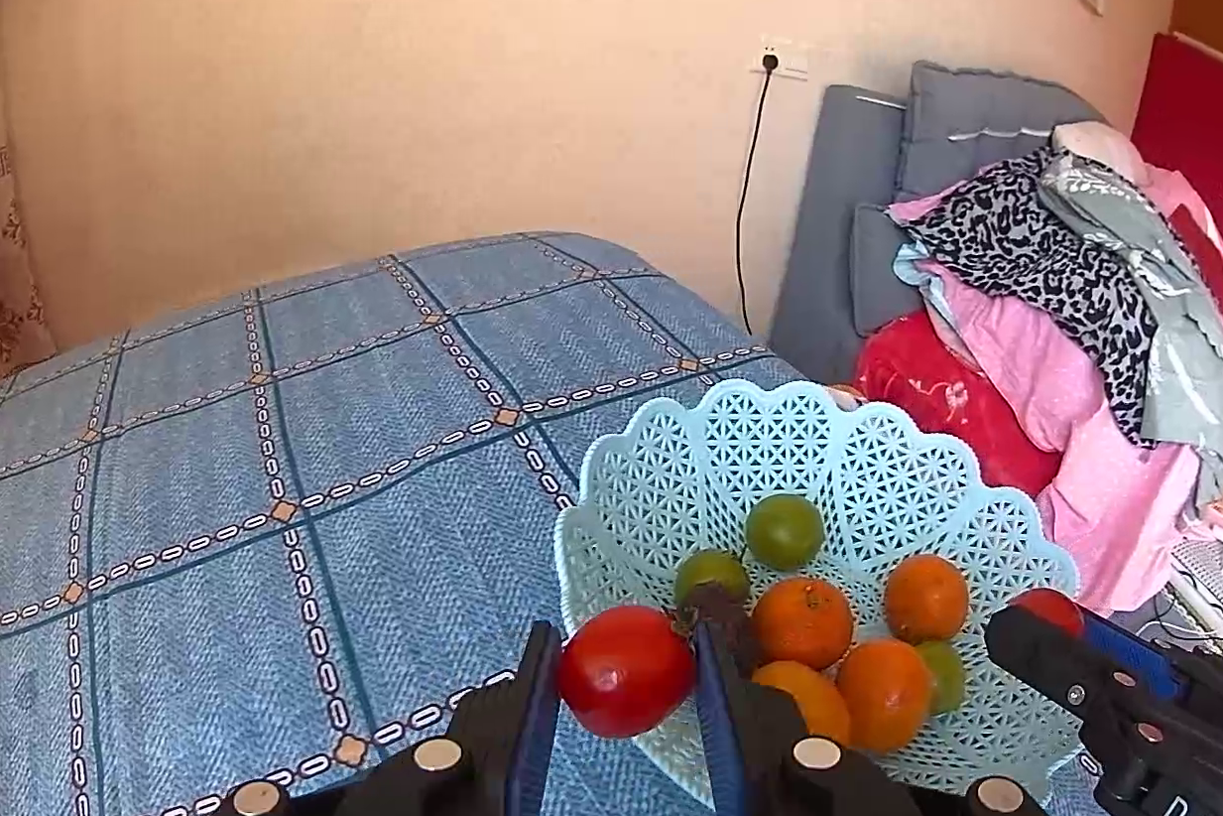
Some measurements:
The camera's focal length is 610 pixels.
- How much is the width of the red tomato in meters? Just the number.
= 0.025
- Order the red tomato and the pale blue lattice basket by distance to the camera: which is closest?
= red tomato
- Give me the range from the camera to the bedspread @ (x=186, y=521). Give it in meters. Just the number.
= 0.246
